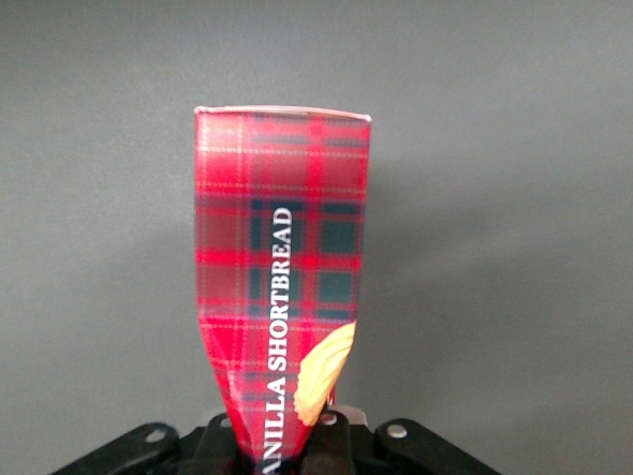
Query: What's the range from the camera to pixel 216,95 in millimetres?
Result: About 296 mm from the camera.
Query: What's the range from the camera to the box seen at 283,299 in millimetres?
Result: About 99 mm from the camera.
Query: What's the range from the camera to pixel 290,355 in millimetres?
Result: About 101 mm from the camera.
Query: What's the range from the camera to pixel 627,83 in millimetres?
Result: About 297 mm from the camera.
Query: What's the range from the camera to pixel 405,75 in millimetres?
Result: About 295 mm from the camera.
